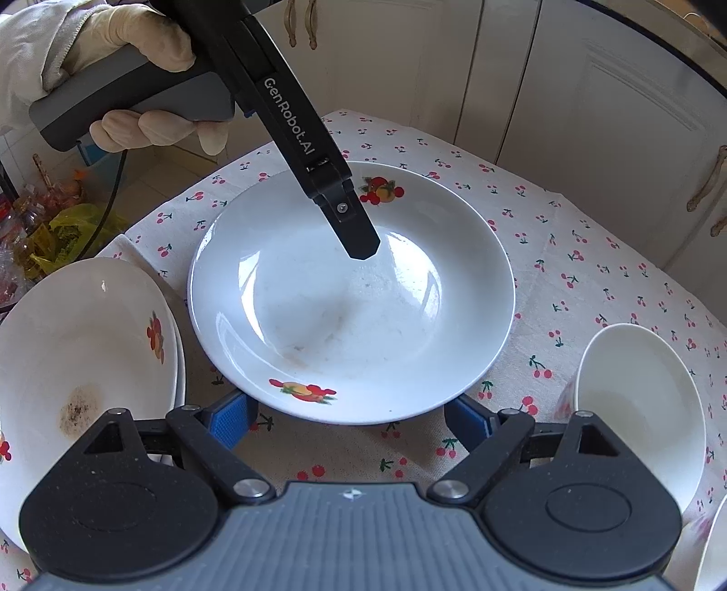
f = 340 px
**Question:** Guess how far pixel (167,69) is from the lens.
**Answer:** 110 mm

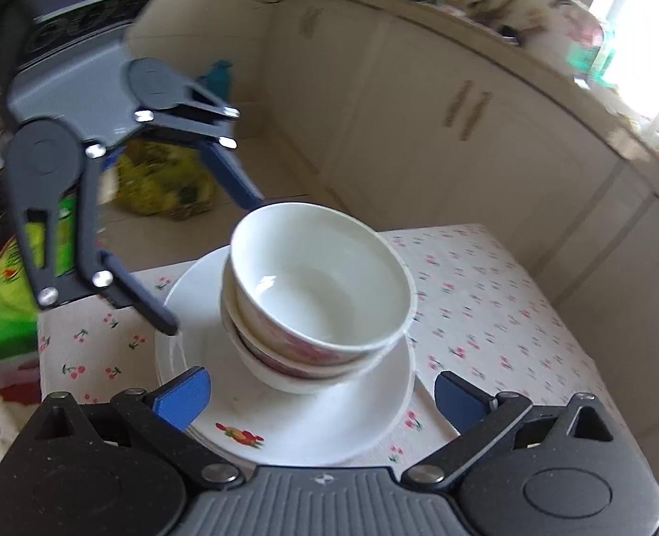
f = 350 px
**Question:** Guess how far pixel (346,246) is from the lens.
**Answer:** 228 mm

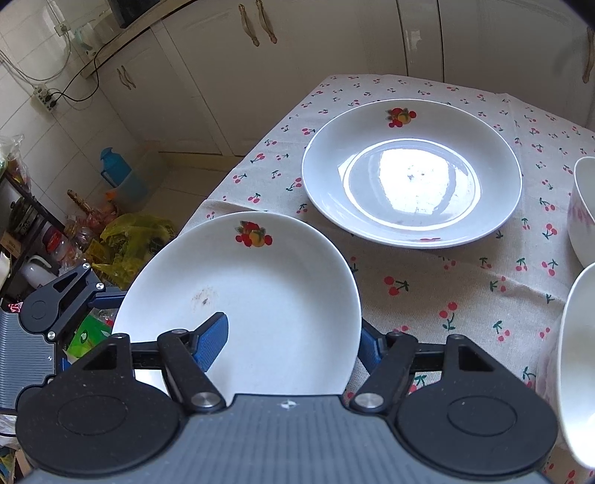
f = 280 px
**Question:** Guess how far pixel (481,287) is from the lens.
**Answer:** 150 mm

